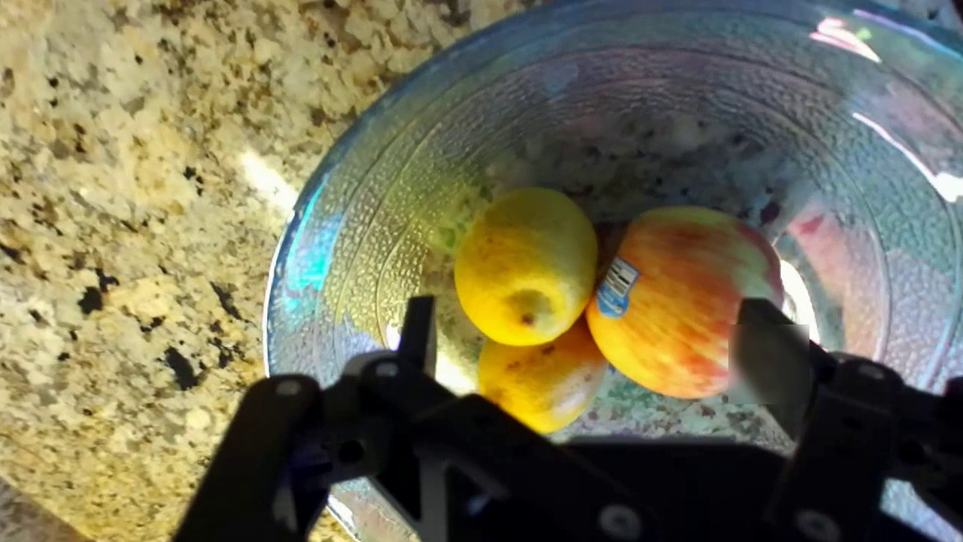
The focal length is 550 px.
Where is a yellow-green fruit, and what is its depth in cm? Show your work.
Location: (527, 257)
Opposite edges: (487, 336), (568, 198)
Size in the image = sqrt((568 - 487)^2 + (336 - 198)^2) = 160 px
Real size ≈ 6.7 cm
Depth = focal length * real size / size in the image = 550 * 6.7 / 160 = 23.0 cm
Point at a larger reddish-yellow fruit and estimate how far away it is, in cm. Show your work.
Location: (697, 262)
Opposite edges: (630, 378), (735, 219)
Size in the image = sqrt((735 - 630)^2 + (378 - 219)^2) = 191 px
Real size ≈ 7.7 cm
Depth = focal length * real size / size in the image = 550 * 7.7 / 191 = 22.2 cm
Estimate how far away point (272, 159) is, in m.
0.285
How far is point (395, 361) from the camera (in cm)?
11.8
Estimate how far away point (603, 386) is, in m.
0.324
